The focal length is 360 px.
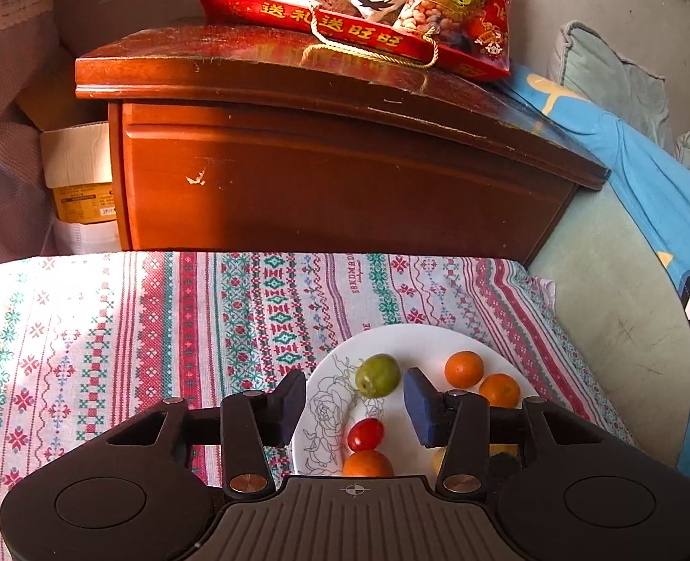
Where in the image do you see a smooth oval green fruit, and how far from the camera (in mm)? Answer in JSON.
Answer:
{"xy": [378, 375], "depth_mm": 230}

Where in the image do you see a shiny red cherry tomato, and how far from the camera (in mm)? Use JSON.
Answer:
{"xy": [365, 433], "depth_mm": 201}

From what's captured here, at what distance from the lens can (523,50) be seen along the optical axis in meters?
0.548

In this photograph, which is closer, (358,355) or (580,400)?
(358,355)

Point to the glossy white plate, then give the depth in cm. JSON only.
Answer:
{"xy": [419, 338], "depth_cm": 27.7}

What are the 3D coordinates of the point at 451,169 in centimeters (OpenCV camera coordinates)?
(9.0, -9.5, 29.0)

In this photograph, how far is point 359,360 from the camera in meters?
0.249

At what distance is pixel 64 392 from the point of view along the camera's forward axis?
17.6cm

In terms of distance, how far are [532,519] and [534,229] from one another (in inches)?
15.10

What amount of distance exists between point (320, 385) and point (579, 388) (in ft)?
0.814

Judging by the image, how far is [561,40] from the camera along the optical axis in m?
0.421

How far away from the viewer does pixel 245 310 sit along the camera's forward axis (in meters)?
0.264

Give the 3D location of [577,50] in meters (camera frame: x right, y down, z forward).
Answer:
(0.371, -0.377, 0.413)

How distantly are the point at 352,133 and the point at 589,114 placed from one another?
31.0cm

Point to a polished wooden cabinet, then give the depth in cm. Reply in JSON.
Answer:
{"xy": [336, 187], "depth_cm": 28.6}

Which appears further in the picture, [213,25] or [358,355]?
[213,25]

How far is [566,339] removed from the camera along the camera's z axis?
1.085 feet

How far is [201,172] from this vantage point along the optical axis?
0.251 m

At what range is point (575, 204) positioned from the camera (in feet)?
1.178

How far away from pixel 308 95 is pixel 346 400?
0.198m

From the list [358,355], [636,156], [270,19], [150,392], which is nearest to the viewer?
[150,392]

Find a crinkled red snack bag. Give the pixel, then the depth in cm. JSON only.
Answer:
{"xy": [380, 7], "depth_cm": 33.4}
